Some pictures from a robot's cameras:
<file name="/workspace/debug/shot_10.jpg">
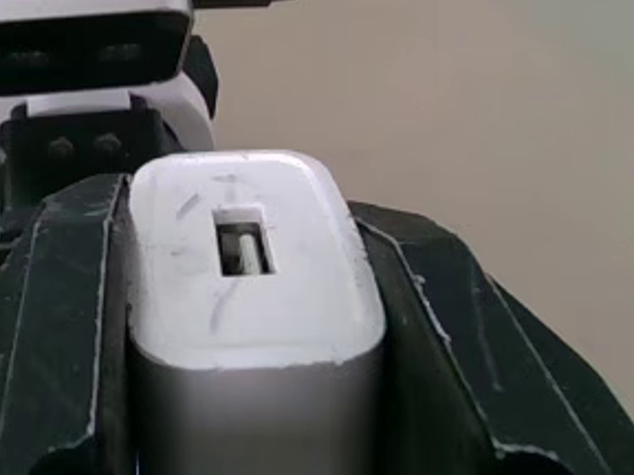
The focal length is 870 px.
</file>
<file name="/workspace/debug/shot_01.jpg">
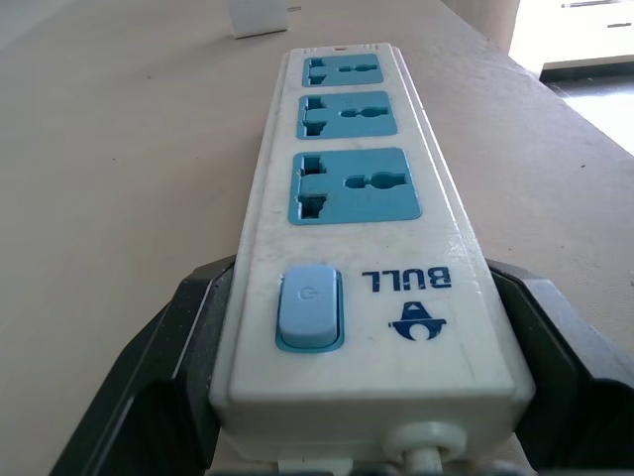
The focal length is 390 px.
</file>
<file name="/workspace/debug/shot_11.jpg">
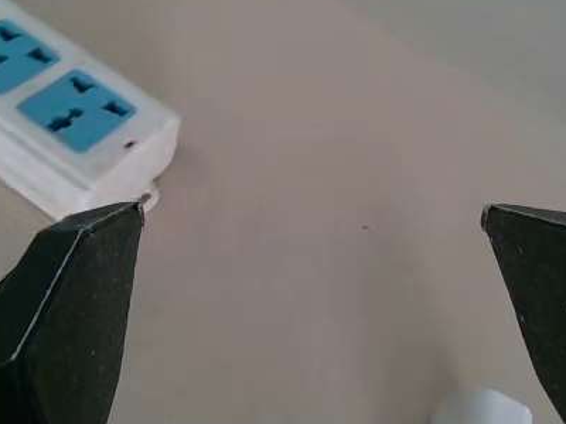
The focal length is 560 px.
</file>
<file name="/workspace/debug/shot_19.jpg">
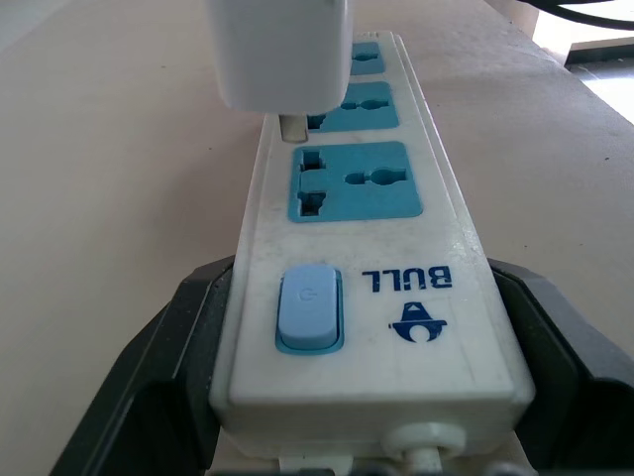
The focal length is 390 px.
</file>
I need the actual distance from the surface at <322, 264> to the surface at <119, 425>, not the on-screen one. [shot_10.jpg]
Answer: 1 inch.
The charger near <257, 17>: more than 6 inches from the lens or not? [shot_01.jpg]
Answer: Yes.
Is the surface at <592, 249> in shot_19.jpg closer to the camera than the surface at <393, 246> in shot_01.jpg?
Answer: No.
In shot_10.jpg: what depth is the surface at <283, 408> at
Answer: 3 inches.
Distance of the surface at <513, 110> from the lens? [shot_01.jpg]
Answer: 8 inches.
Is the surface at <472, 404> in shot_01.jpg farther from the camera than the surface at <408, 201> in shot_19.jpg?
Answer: No.
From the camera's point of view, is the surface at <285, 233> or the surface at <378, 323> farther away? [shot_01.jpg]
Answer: The surface at <285, 233>.
